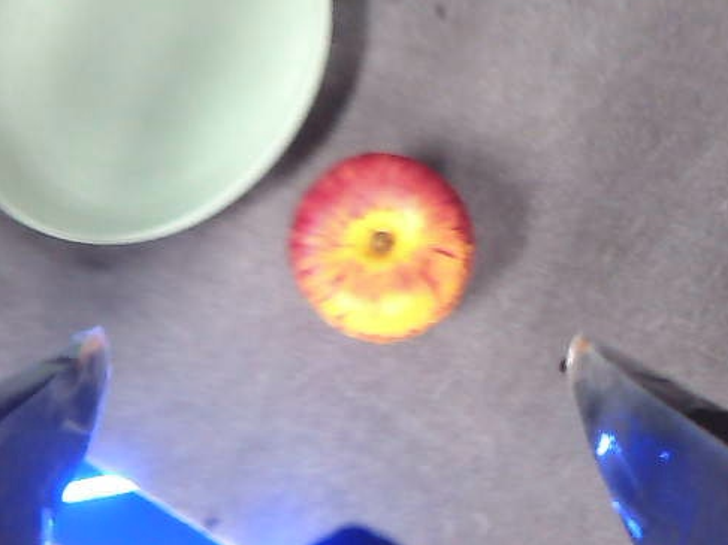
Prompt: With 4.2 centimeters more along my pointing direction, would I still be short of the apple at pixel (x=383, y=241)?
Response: Yes

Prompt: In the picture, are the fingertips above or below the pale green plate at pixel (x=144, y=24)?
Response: Below

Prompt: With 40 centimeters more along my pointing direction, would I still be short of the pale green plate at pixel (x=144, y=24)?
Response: No

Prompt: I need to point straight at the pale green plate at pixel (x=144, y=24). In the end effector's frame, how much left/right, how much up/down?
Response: 10.2 centimeters to the left, 4.3 centimeters up

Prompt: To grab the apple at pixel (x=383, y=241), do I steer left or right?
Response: Right

